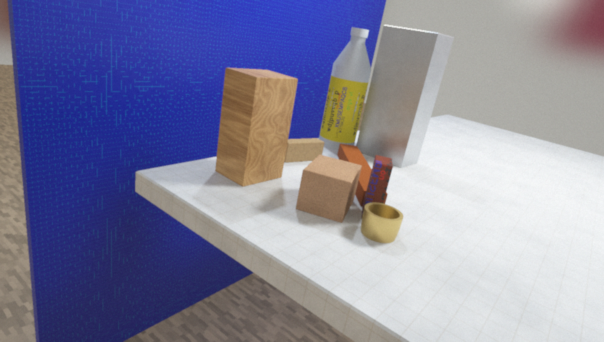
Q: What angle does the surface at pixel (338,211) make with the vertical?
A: 0°
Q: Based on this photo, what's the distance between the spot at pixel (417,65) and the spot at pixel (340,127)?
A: 165 mm
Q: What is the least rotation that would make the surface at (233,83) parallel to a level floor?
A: 90°
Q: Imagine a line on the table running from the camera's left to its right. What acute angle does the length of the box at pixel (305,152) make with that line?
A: 36°
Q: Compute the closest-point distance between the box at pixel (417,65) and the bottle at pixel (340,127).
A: 5 mm
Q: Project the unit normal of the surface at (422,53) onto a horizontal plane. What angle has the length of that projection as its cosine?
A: 0°
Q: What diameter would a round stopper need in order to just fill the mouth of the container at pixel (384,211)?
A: 34 mm
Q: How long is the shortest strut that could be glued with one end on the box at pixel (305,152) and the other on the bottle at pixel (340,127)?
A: 70 mm
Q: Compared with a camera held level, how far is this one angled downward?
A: 20°
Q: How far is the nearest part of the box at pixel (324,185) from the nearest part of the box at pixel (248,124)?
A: 49 mm
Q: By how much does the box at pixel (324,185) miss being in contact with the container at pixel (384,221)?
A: 20 mm
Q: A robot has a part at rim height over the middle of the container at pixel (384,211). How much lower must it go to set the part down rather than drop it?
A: 25 mm
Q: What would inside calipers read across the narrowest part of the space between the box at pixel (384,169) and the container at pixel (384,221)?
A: 7 mm
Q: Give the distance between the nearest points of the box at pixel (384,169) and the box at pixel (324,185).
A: 14 mm
